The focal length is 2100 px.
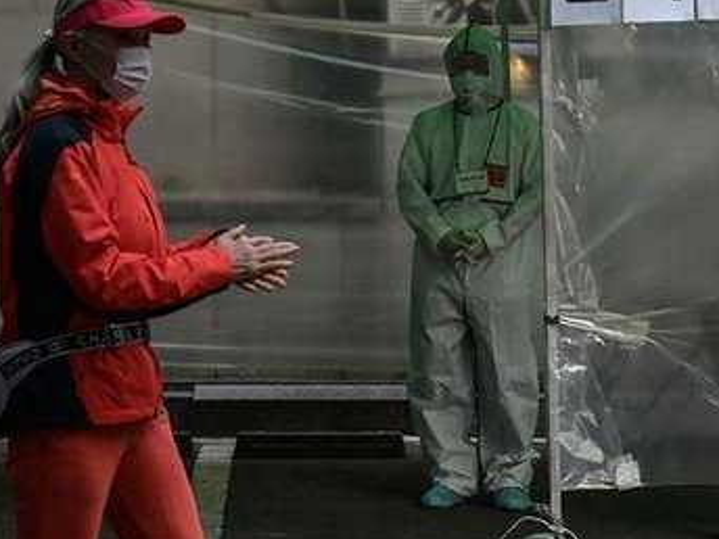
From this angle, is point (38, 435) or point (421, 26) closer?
point (38, 435)

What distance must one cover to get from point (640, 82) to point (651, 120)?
0.44 feet

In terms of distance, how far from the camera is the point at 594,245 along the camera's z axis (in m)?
7.04

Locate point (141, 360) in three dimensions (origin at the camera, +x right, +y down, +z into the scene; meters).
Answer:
(-0.45, 0.19, 4.33)

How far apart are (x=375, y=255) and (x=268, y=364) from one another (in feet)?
2.47

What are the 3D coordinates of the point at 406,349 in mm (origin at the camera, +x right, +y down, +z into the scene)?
(231, 393, 10257)

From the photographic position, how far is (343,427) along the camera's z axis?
1101cm

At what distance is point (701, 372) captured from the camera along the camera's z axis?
277 inches

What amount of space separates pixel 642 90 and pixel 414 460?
3.52 metres

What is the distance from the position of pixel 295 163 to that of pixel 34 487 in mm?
6358

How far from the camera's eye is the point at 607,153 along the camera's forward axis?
7.04 metres

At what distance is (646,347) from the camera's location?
7.04 meters

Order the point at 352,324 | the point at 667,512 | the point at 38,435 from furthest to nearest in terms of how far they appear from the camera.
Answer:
1. the point at 352,324
2. the point at 667,512
3. the point at 38,435

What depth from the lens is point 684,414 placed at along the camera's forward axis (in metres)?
7.03

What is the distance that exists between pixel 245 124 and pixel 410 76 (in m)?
0.86

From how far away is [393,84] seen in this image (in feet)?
34.3

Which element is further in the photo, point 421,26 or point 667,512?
point 421,26

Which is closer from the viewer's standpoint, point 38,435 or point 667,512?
point 38,435

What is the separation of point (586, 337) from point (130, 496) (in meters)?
2.93

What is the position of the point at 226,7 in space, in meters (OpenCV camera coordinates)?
(-0.65, -1.30, 10.44)

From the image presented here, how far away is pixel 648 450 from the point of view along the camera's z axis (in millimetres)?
7023

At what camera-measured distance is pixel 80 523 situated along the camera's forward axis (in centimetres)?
425

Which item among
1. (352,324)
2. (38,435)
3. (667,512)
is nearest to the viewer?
(38,435)
